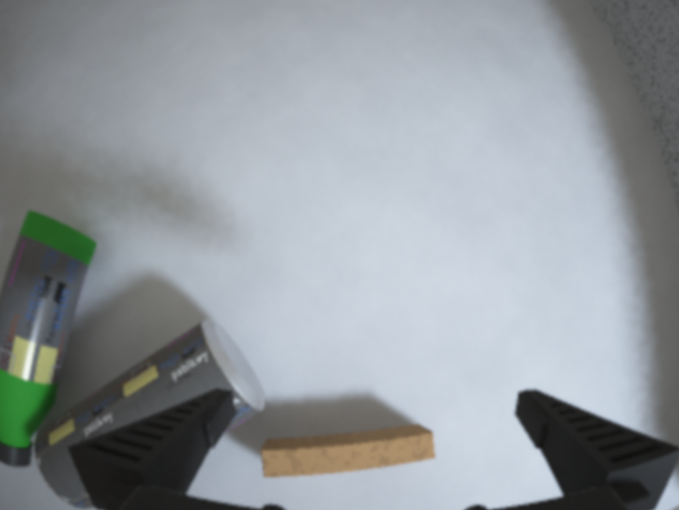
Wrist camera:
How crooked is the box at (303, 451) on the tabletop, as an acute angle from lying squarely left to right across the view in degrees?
Approximately 5°

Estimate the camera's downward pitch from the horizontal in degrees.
Approximately 73°

